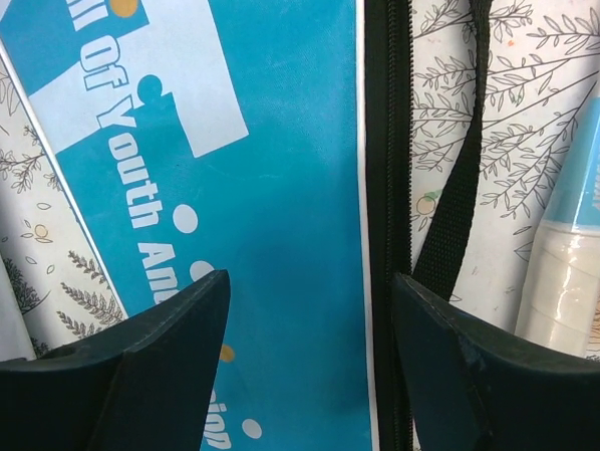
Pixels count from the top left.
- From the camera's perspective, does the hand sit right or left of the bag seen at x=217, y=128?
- Right
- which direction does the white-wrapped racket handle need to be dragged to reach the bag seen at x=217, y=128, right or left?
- Left
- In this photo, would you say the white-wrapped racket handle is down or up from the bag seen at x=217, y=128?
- Down
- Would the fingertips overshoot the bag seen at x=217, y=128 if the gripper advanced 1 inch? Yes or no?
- No
